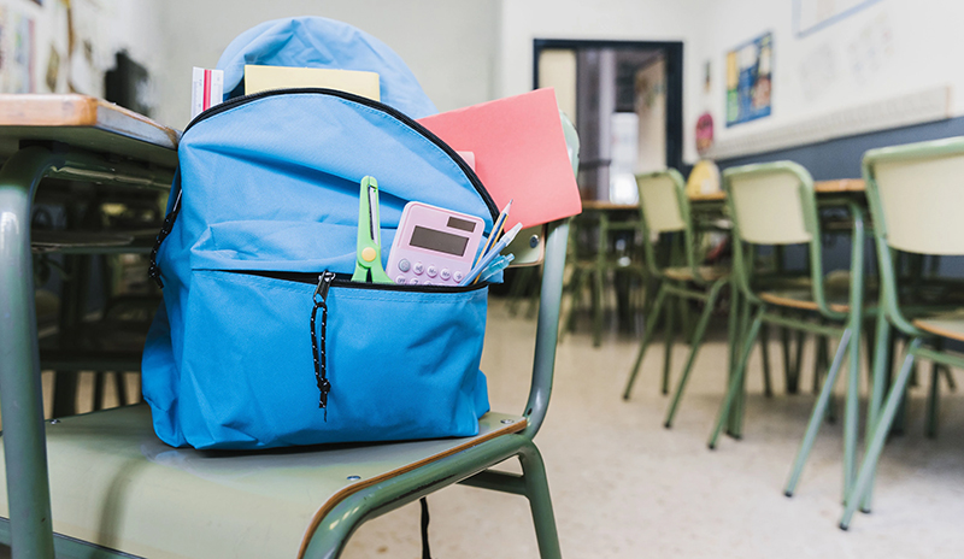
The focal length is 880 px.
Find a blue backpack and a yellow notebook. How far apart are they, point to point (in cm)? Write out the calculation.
Blue backpack: pixel (305, 264), depth ≈ 76.2 cm
Yellow notebook: pixel (311, 80), depth ≈ 92.2 cm
Gap in the image plane ≈ 19.7 cm
Depth gap = 92.2 − 76.2 = 16.0 cm
Total distance = √(gap in the image plane² + depth gap²) = √(19.7² + 16.0²) = 25.4 cm
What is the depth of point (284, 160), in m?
0.791
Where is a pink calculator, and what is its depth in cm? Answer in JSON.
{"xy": [433, 246], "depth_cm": 80.8}
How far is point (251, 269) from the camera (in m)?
0.757
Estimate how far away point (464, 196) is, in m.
0.844
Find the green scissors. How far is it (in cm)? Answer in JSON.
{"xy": [369, 236], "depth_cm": 78.7}
